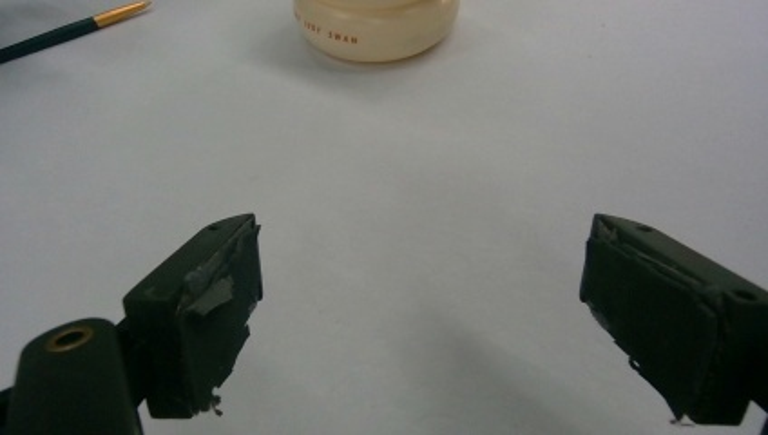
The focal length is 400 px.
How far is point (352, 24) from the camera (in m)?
0.211
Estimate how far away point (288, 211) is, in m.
0.177
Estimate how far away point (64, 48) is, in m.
0.264
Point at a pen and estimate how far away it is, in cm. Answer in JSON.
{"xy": [80, 28], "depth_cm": 27.1}
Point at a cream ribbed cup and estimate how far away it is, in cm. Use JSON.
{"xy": [363, 31], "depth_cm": 21.3}
